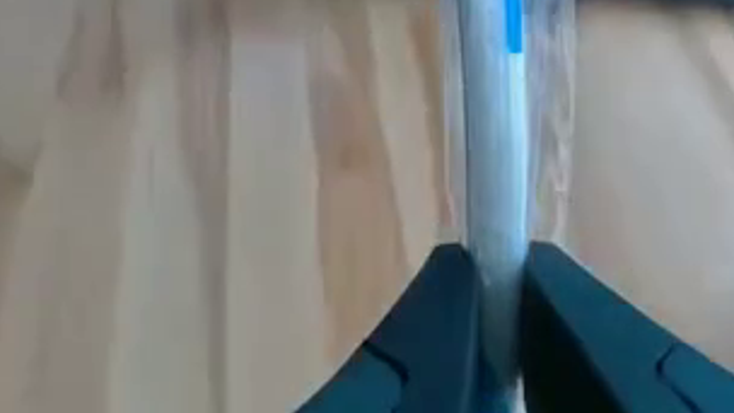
Q1. Let me know the depth of the spot at (643, 153). (Unit: cm) Leave out the unit.
A1. 47.4

Q2. Tell me the distance from the camera to the spot at (83, 375). (Unit: cm) Leave out the unit.
A2. 32.7

Q3. Could you estimate how far the spot at (609, 170) is from the camera? (Unit: cm) Leave out the unit.
A3. 45.8

